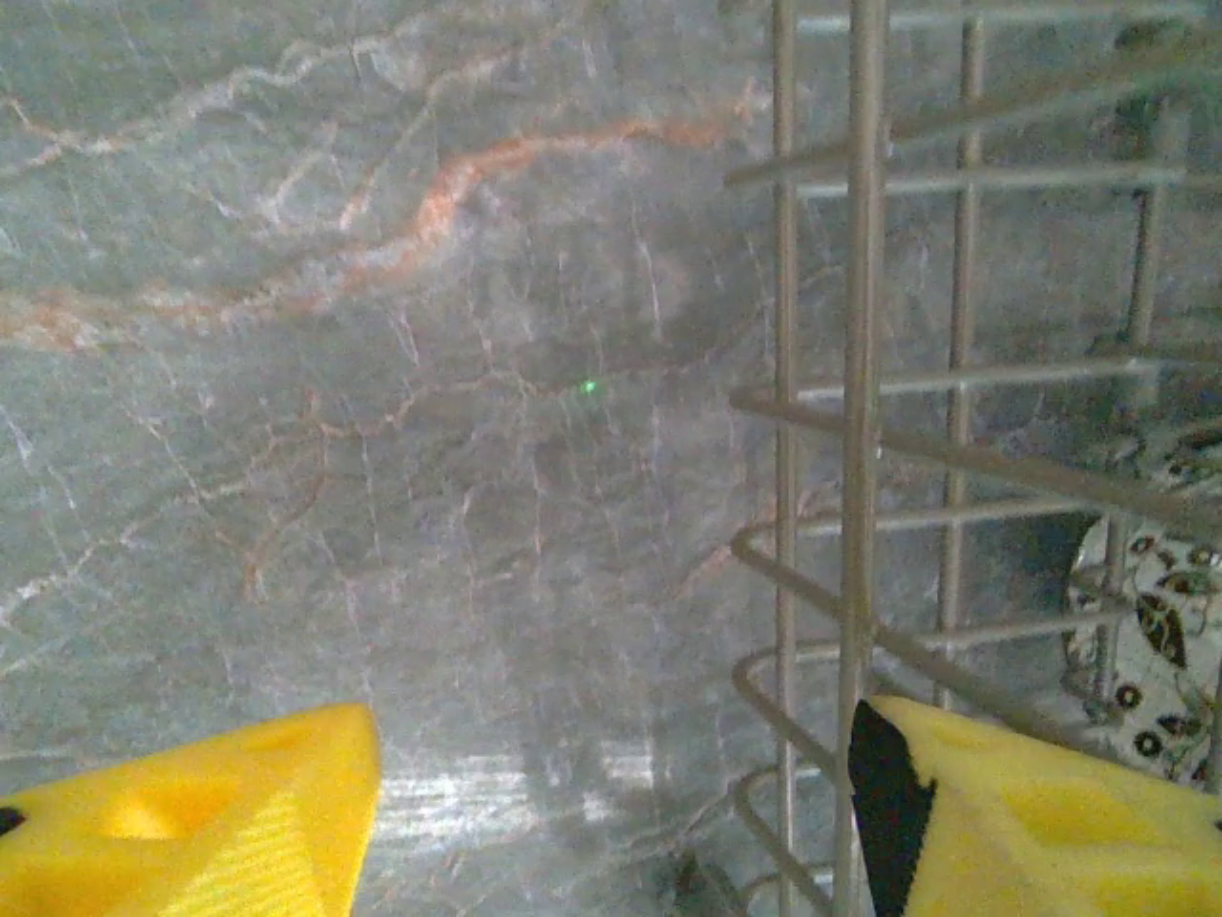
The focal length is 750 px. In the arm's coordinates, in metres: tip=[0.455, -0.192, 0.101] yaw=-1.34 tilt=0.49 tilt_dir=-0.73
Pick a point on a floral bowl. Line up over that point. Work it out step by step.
Floral bowl: pixel (1165, 612)
Where the gripper would land: (464, 556)
Gap right in the image ≈ 0.200 m
Gap up in the image ≈ -0.035 m
Image right, in the arm's axes = (cos(yaw), sin(yaw)) = (cos(-1.34), sin(-1.34)) = (0.229, -0.973)
Image up, in the arm's axes = (-sin(yaw), cos(yaw)) = (0.973, 0.229)
Move = gap right × image right + gap up × image up = 0.200 × (0.229, -0.973) + (-0.035) × (0.973, 0.229) = (0.012, -0.203) m
New position = tip + move = (0.455, -0.192) + (0.012, -0.203) = (0.467, -0.395) m
Length of the move = √(0.012² + (-0.203)²) = 0.203 m
Lined up before moving (within 0.02 m)? 0.203 ≥ 0.02, so no
